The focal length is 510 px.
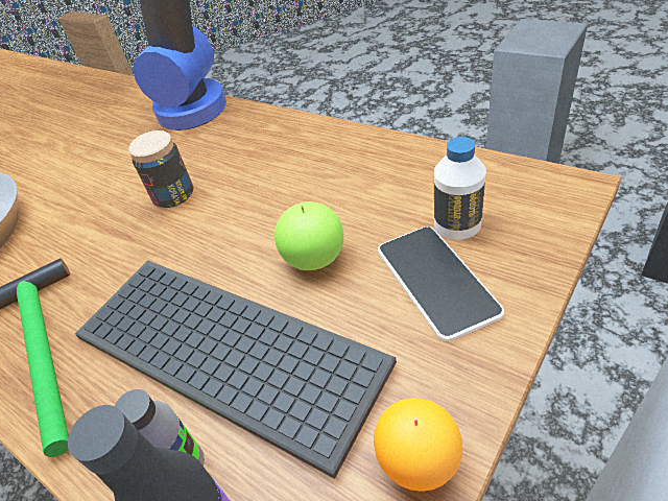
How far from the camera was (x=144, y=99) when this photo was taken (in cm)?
103.3

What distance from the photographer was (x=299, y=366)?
1.699 feet

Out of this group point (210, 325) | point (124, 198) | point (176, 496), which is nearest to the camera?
point (176, 496)

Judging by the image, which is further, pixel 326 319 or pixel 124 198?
pixel 124 198

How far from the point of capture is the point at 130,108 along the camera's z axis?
1.016m

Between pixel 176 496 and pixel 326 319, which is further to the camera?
pixel 326 319

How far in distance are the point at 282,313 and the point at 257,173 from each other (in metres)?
0.297

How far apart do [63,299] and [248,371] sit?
30.9 centimetres

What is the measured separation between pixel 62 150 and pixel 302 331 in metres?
0.672

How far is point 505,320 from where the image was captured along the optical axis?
21.44 inches

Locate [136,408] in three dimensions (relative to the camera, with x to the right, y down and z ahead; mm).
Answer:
(-157, 125, 396)

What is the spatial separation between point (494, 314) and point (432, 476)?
0.200 m

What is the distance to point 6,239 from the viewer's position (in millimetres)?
762

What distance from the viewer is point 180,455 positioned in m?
0.320

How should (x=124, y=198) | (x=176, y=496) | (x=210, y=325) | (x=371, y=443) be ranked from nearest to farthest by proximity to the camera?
(x=176, y=496)
(x=371, y=443)
(x=210, y=325)
(x=124, y=198)

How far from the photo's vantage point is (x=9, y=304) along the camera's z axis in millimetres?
659

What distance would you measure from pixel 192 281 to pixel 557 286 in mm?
420

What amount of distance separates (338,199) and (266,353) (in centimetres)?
26.7

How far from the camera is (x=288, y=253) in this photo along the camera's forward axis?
1.939ft

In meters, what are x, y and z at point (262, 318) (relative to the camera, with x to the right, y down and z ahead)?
(-0.080, 0.076, 0.567)

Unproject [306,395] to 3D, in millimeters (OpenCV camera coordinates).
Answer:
(-27, 140, 495)

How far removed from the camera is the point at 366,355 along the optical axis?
517mm
